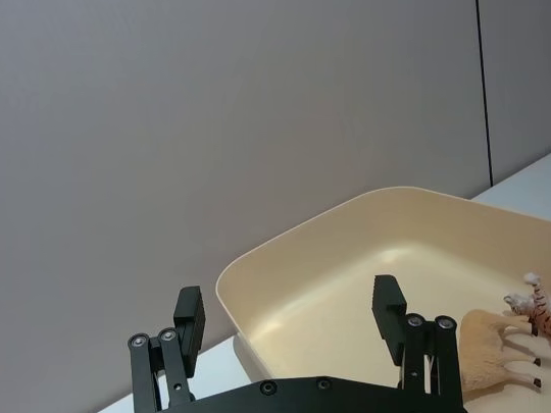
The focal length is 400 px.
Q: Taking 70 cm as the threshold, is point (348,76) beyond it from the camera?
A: No.
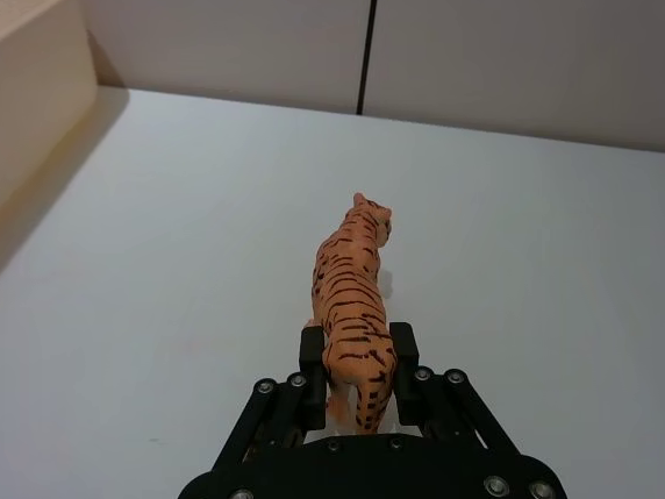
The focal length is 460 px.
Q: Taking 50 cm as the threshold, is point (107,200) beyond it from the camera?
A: No.
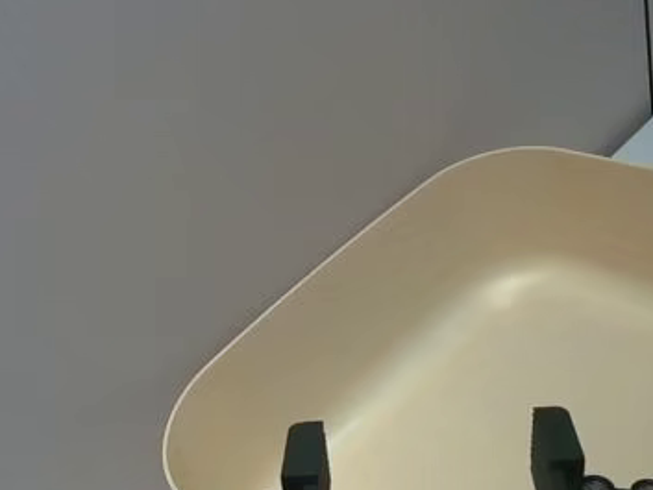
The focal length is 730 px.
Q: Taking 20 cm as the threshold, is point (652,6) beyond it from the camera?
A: Yes.
